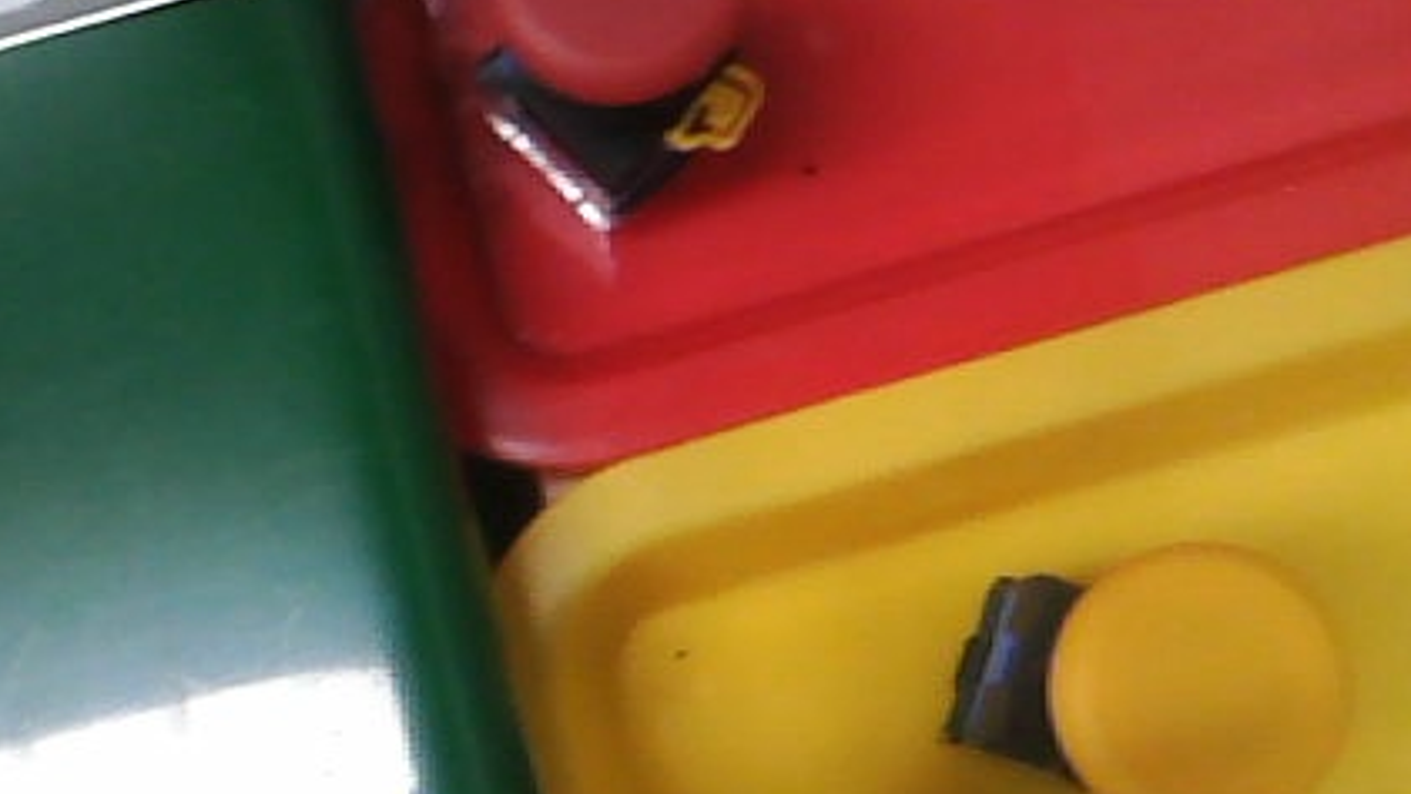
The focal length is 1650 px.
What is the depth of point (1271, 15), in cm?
29.9
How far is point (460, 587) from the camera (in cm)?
22.9
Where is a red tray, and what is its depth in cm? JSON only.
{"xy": [1238, 48], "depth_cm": 29.9}
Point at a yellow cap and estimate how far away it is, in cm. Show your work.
Position in the image: (1201, 701)
Opposite edges: (1050, 686), (1345, 686)
Span in the image = 1345 − 1050 = 295 px
Real span ≈ 3.7 cm
Depth = focal length × real span ÷ span in the image = 1650 × 3.7 ÷ 295 = 20.7 cm
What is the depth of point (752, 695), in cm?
28.9
